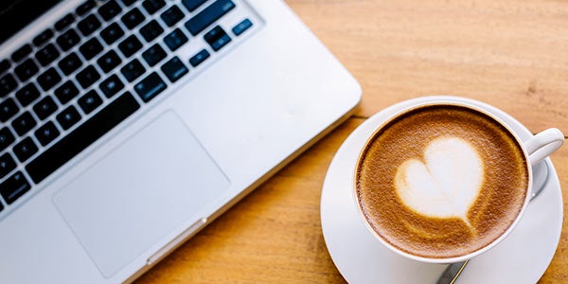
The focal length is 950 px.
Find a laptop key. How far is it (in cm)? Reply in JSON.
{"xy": [81, 137], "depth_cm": 66.2}
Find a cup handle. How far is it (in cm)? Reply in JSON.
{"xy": [543, 145], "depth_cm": 56.6}
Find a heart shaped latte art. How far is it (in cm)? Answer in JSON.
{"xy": [441, 179], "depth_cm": 58.1}
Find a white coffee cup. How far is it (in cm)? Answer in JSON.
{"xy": [530, 156], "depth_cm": 58.0}
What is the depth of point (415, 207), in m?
0.579
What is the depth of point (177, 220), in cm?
64.0
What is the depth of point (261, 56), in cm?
66.7
